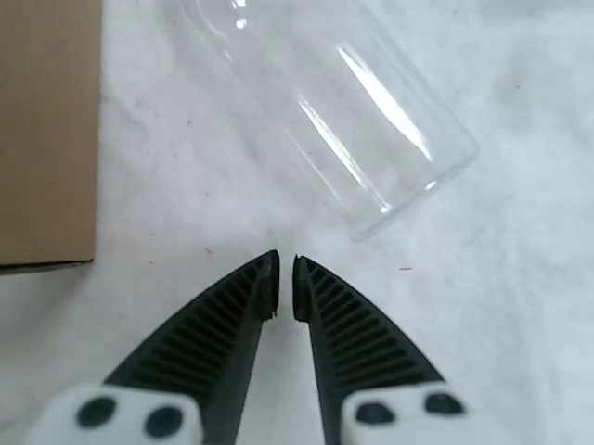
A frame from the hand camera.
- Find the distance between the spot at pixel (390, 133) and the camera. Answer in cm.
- approx. 15.9 centimetres
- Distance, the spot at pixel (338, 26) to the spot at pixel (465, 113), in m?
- approx. 0.058 metres
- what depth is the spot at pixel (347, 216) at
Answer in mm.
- approx. 160 millimetres
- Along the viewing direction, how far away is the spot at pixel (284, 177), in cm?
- approx. 16.2 centimetres
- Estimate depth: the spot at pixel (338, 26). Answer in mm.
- approx. 161 millimetres
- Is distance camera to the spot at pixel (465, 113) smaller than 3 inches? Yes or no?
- no
